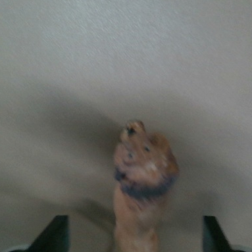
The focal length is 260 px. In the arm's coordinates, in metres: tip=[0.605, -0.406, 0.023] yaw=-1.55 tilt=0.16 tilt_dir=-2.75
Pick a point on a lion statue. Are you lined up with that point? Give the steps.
Lion statue: at (140, 190)
Going straight down, the gripper lands at: (136, 224)
Gap right in the image ≈ 0.004 m
Gap up in the image ≈ 0.037 m
Image right, in the arm's axes = (cos(yaw), sin(yaw)) = (cos(-1.55), sin(-1.55)) = (0.021, -1.000)
Image up, in the arm's axes = (-sin(yaw), cos(yaw)) = (1.000, 0.021)
Move = gap right × image right + gap up × image up = 0.004 × (0.021, -1.000) + 0.037 × (1.000, 0.021) = (0.037, -0.003) m
New position = tip + move = (0.605, -0.406) + (0.037, -0.003) = (0.642, -0.409) m
Distance to move = √(0.037² + (-0.003)²) = 0.037 m
Lined up (within 0.02 m)? 0.037 ≥ 0.02, so no
